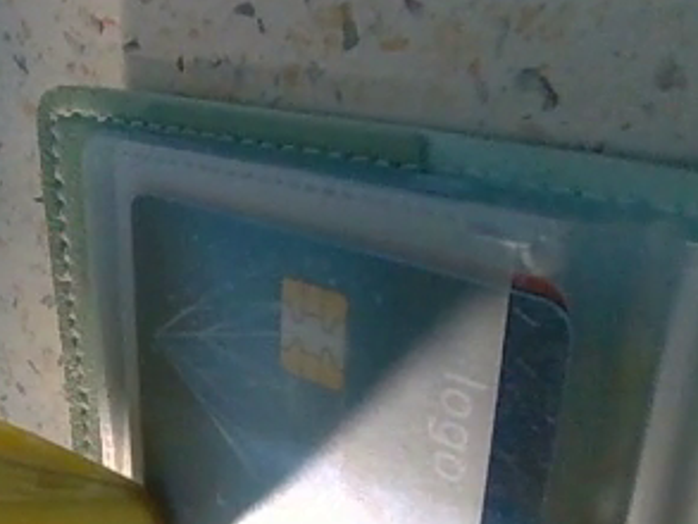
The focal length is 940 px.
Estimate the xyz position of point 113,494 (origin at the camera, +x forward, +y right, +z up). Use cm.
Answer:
(11.4, -3.0, -2.9)

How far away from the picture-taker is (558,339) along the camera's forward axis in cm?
8.4

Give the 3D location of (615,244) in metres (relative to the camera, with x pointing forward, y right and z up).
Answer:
(0.079, 0.021, 0.001)

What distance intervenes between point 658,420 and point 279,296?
3.9 centimetres

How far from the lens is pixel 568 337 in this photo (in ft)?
0.27

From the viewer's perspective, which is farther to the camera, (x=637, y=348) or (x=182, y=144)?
(x=182, y=144)

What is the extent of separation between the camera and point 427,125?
9.7 cm

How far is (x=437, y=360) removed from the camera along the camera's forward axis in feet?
0.30

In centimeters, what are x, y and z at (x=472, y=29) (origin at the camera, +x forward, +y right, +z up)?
(9.2, 1.1, 2.1)

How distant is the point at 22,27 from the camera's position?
5.26 inches

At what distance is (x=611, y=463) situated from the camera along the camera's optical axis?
8.5 centimetres

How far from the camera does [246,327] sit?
0.10m

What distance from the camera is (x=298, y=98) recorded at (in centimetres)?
10.6

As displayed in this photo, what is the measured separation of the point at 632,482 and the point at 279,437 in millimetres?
39

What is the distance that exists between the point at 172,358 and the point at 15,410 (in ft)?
0.22

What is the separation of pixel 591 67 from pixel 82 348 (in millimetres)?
84

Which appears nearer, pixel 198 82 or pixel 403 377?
pixel 403 377

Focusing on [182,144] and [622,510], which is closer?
[622,510]

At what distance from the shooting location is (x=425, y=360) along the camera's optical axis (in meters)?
0.09

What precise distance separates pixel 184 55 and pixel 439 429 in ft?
0.18

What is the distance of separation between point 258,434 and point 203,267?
21mm
